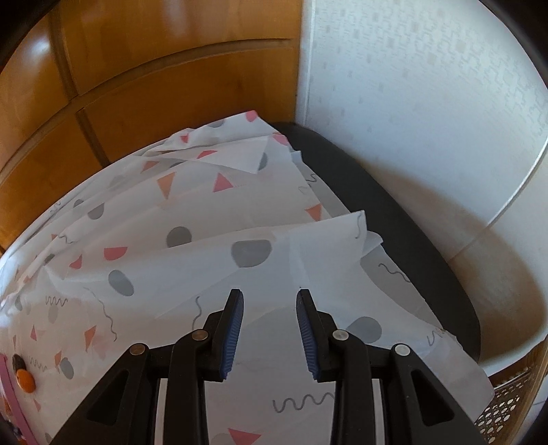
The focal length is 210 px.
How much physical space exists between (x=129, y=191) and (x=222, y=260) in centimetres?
16.8

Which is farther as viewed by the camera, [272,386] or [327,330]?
[272,386]

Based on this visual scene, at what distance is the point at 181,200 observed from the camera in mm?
238

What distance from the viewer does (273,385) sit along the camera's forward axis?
0.478 feet

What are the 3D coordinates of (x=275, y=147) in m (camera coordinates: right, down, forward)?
(0.008, -0.122, 0.264)

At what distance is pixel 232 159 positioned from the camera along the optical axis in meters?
0.245

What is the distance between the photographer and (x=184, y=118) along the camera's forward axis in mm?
292

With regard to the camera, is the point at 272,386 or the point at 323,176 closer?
the point at 272,386

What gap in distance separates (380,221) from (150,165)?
1.122ft

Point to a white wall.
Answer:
[428,103]

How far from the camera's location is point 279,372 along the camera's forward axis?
15.2 centimetres

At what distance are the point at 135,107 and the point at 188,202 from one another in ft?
0.633

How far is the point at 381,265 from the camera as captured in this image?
8.19 inches

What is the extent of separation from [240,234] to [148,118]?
270 millimetres

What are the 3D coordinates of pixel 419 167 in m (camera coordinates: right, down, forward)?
(0.205, -0.097, 0.222)

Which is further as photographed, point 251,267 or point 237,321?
point 251,267

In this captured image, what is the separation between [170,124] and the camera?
286 millimetres

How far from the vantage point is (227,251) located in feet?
0.515
